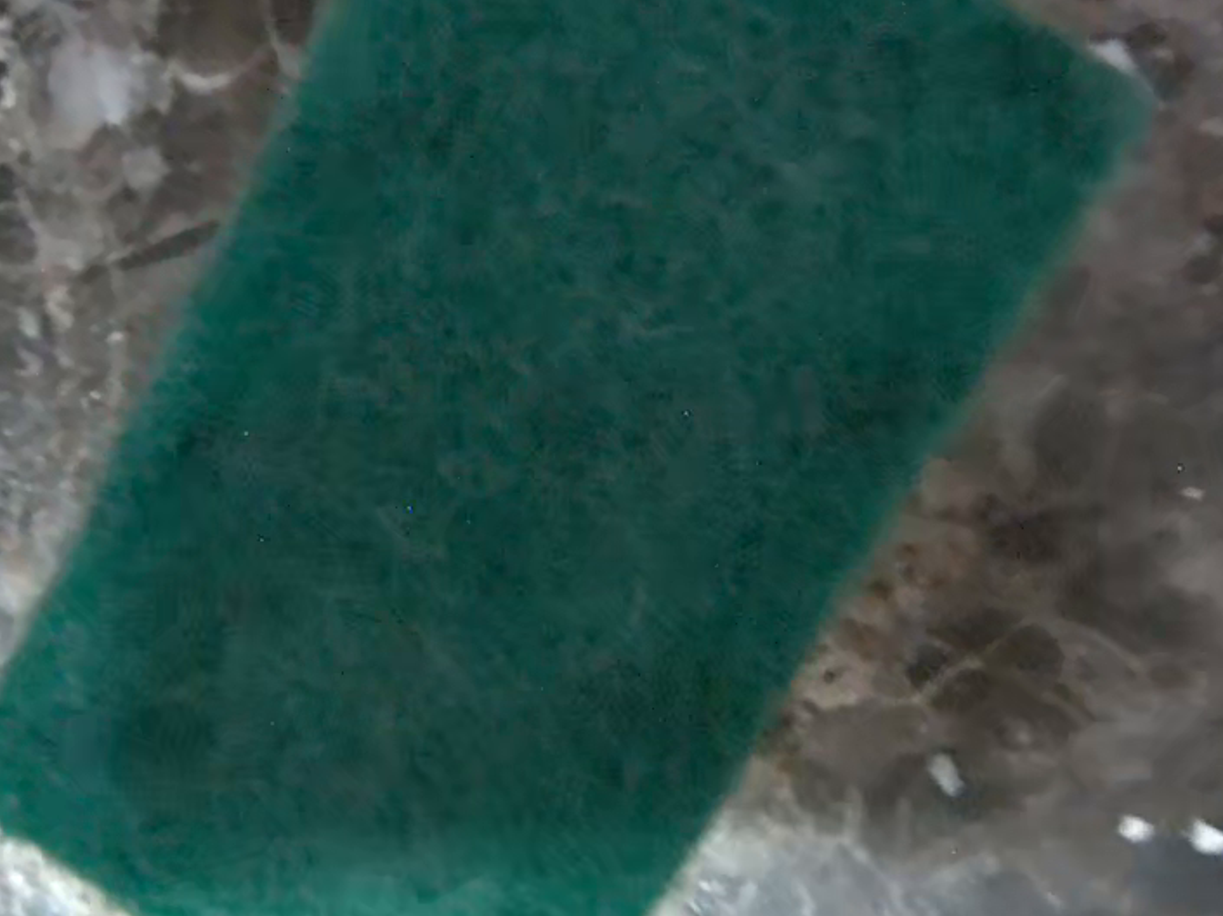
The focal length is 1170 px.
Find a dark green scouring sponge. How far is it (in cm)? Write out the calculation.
Position in the image: (677, 186)
Opposite edges: (222, 244), (823, 618)
Size in the image = √((823 - 222)² + (618 - 244)²) = 708 px
True size ≈ 6.6 cm
Depth = focal length × true size / size in the image = 1170 × 6.6 / 708 = 10.9 cm
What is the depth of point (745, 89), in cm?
10.5
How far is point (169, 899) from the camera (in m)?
0.122
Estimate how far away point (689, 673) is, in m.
0.114
